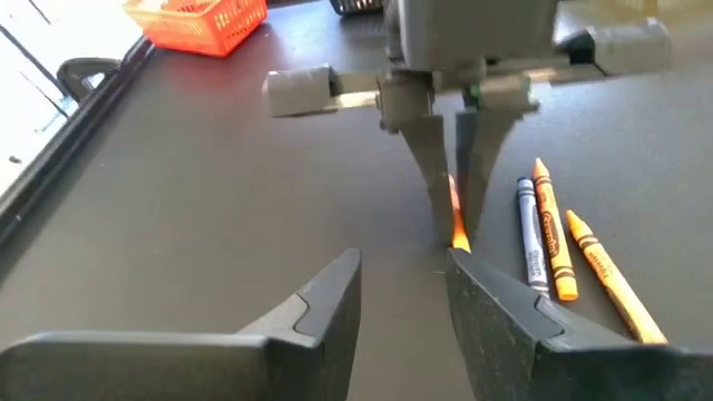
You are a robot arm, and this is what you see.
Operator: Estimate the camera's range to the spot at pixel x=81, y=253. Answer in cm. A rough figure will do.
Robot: about 26cm
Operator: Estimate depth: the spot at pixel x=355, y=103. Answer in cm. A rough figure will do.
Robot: about 18cm
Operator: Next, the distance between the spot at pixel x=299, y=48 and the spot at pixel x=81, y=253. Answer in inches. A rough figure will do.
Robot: about 11in
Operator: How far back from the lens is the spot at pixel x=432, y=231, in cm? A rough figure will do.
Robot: about 22cm
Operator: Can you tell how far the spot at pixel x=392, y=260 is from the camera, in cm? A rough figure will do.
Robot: about 21cm
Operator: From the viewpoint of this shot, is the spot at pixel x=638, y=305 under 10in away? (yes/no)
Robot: yes
